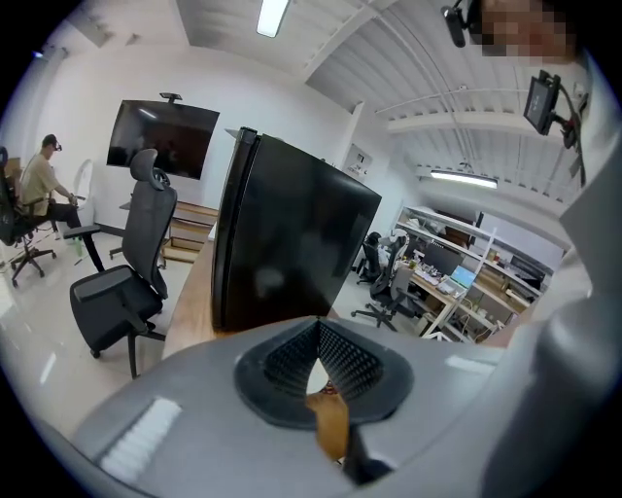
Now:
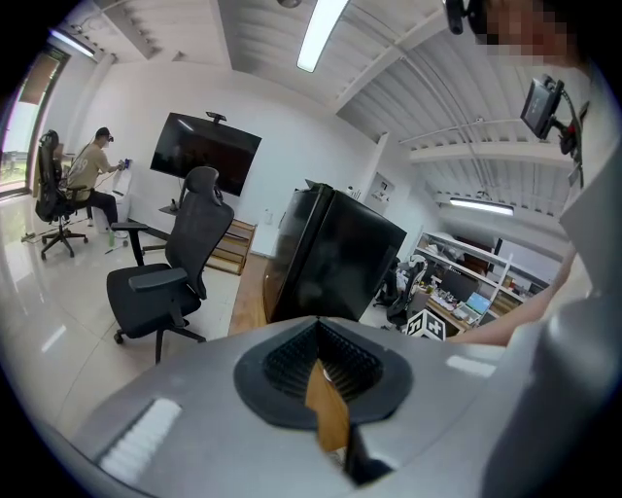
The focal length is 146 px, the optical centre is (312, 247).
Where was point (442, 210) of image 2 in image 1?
[423, 184]
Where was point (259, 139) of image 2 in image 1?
[216, 114]
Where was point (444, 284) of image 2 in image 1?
[427, 258]
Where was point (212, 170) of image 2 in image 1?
[151, 152]
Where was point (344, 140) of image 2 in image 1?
[315, 110]
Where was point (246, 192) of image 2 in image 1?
[208, 174]
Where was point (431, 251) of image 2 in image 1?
[412, 225]
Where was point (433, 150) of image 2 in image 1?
[413, 120]
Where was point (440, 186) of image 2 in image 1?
[420, 158]
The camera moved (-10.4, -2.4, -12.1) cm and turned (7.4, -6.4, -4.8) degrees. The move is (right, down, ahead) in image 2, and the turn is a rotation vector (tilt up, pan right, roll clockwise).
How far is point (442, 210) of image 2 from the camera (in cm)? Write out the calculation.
In image 1: (423, 184)
Lens distortion: too large to triangulate
Depth: about 303.4 cm
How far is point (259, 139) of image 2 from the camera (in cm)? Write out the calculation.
In image 1: (216, 114)
Lens distortion: too large to triangulate
Depth: about 133.6 cm
